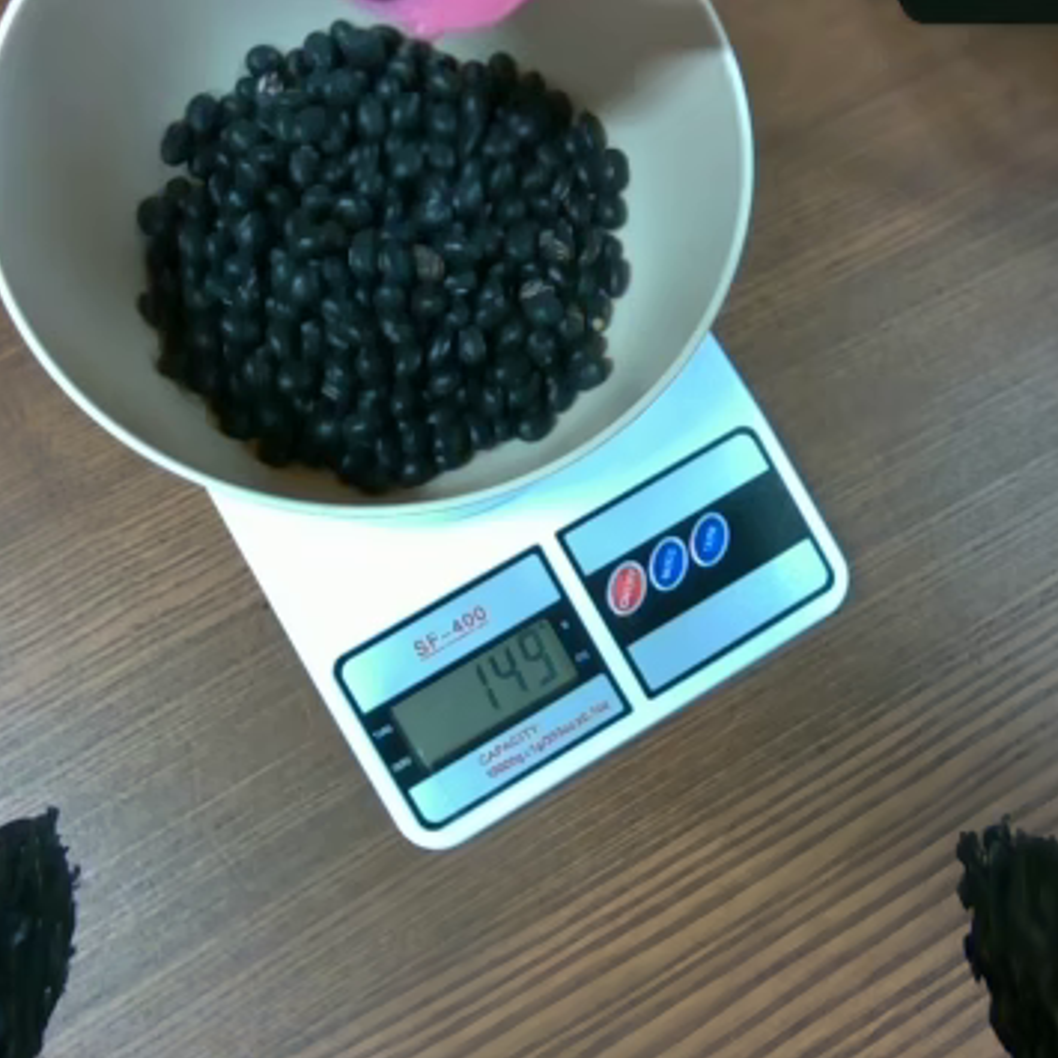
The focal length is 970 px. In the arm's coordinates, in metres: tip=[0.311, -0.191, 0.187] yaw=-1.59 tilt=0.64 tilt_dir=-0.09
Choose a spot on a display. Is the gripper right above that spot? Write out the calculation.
Display: pixel (517, 672)
Spot straight below the gripper: (503, 773)
Offset right in the image ≈ 0.004 m
Offset up in the image ≈ 0.028 m
Image right, in the arm's axes = (cos(yaw), sin(yaw)) = (cos(-1.59), sin(-1.59)) = (-0.019, -1.000)
Image up, in the arm's axes = (-sin(yaw), cos(yaw)) = (1.000, -0.019)
Move = offset right · image right + offset up · image up = 0.004 · (-0.019, -1.000) + 0.028 · (1.000, -0.019) = (0.028, -0.005) m
New position = tip + move = (0.311, -0.191) + (0.028, -0.005) = (0.339, -0.196) m
Distance to move = √(0.028² + (-0.005)²) = 0.028 m
Lined up (within 0.02 m)? 0.028 ≥ 0.02, so no
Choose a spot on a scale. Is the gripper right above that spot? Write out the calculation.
Scale: pixel (543, 621)
Spot straight below the gripper: (503, 773)
Offset right in the image ≈ 0.011 m
Offset up in the image ≈ 0.042 m
Image right, in the arm's axes = (cos(yaw), sin(yaw)) = (cos(-1.59), sin(-1.59)) = (-0.019, -1.000)
Image up, in the arm's axes = (-sin(yaw), cos(yaw)) = (1.000, -0.019)
Move = offset right · image right + offset up · image up = 0.011 · (-0.019, -1.000) + 0.042 · (1.000, -0.019) = (0.042, -0.012) m
New position = tip + move = (0.311, -0.191) + (0.042, -0.012) = (0.353, -0.203) m
Distance to move = √(0.042² + (-0.012)²) = 0.044 m
Lined up (within 0.02 m)? 0.044 ≥ 0.02, so no
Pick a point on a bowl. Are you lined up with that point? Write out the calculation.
Bowl: pixel (99, 67)
Spot straight below the gripper: (503, 773)
Offset right in the image ≈ -0.100 m
Offset up in the image ≈ 0.169 m
Image right, in the arm's axes = (cos(yaw), sin(yaw)) = (cos(-1.59), sin(-1.59)) = (-0.019, -1.000)
Image up, in the arm's axes = (-sin(yaw), cos(yaw)) = (1.000, -0.019)
Move = offset right · image right + offset up · image up = -0.100 · (-0.019, -1.000) + 0.169 · (1.000, -0.019) = (0.171, 0.097) m
New position = tip + move = (0.311, -0.191) + (0.171, 0.097) = (0.482, -0.094) m
Distance to move = √(0.171² + 0.097²) = 0.197 m
Lined up (within 0.02 m)? 0.197 ≥ 0.02, so no
